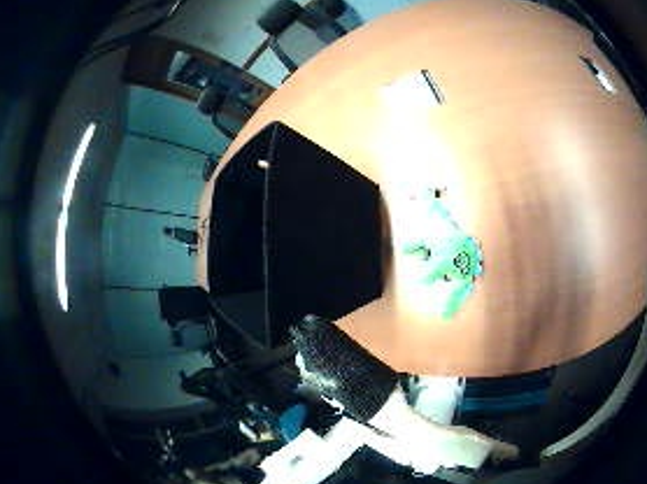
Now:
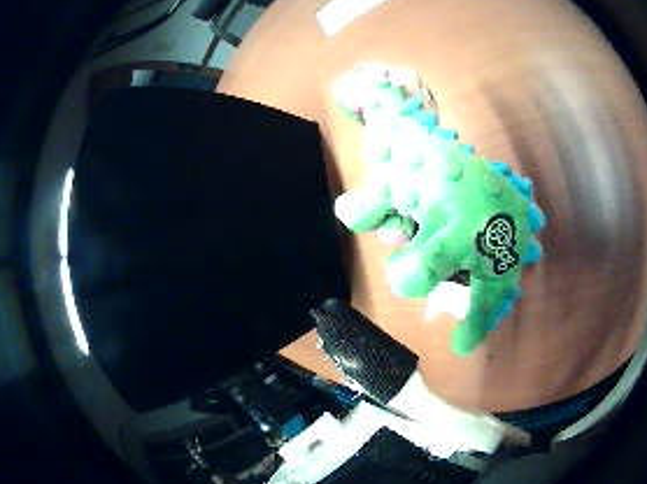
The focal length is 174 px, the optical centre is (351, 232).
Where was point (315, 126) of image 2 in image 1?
[375, 186]
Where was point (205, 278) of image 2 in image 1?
[339, 261]
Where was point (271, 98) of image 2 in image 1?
[338, 148]
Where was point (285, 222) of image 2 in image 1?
[365, 241]
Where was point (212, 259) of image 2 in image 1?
[342, 253]
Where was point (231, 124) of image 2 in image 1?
[350, 183]
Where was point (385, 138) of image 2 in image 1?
[425, 216]
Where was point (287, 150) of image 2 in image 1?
[368, 201]
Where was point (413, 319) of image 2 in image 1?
[420, 304]
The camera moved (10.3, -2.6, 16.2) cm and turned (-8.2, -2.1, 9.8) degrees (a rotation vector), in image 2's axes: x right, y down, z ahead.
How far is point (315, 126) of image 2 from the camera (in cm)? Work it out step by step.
In image 1: (375, 186)
Lens distortion: too large to triangulate
Depth by eye ≈ 21.9 cm
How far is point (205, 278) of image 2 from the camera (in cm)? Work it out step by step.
In image 1: (339, 261)
Lens distortion: too large to triangulate
Depth by eye ≈ 10.3 cm
